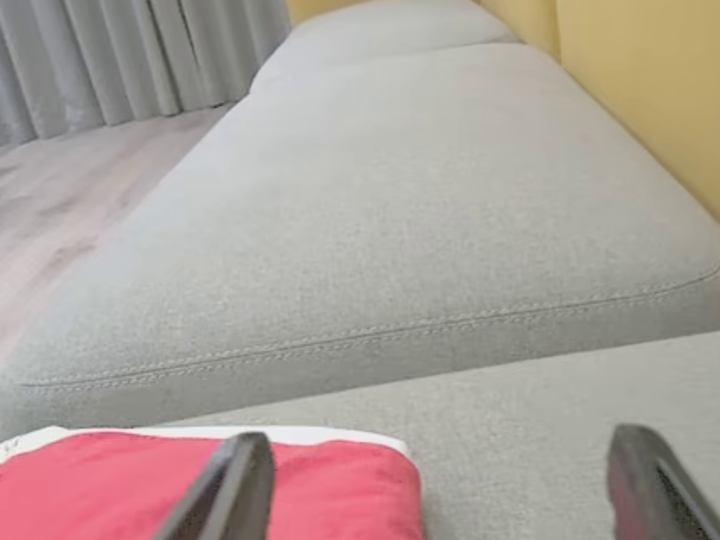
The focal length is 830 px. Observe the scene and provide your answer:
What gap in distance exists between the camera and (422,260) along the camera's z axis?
0.579 m

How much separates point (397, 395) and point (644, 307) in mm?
237

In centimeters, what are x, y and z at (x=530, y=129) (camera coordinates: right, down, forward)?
(17.1, -13.8, 84.5)

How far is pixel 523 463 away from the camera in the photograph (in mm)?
292

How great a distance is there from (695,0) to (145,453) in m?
0.664

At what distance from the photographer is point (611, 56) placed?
1081mm

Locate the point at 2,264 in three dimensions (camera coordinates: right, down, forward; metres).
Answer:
(-0.840, -0.007, 2.059)

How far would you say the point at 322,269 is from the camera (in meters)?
0.598

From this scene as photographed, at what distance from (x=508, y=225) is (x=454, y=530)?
0.363 meters

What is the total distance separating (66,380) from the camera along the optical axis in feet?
1.868

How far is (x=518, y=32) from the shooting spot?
1.722m

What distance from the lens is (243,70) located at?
3.586 m

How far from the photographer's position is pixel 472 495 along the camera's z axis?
280mm

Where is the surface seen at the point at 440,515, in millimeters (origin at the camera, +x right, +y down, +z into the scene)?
(27, 83, 272)

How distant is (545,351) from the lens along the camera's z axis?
0.523 meters

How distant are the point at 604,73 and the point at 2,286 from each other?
1.382 meters
